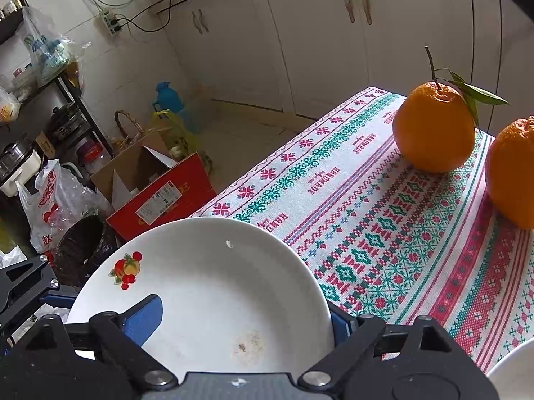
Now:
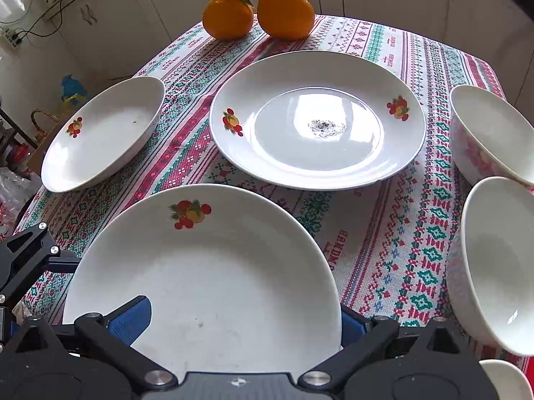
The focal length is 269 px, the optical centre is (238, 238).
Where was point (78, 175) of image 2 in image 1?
hidden
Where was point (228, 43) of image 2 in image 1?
[426, 181]
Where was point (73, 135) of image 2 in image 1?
[123, 286]
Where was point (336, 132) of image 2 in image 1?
out of view
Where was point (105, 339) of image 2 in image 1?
on the gripper
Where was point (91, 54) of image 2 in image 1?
[196, 66]
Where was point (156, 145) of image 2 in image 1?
out of view
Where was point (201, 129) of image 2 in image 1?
out of view
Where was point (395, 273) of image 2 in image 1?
out of view
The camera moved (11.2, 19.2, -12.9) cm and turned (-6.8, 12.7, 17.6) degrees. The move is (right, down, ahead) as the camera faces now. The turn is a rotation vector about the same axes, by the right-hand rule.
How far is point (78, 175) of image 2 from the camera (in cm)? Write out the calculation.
Same point in image 1: hidden, so can't triangulate
Depth by eye: about 27.5 cm
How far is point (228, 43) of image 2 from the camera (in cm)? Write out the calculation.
Same point in image 1: (426, 181)
Lens distortion: too large to triangulate
Depth by eye: about 34.2 cm
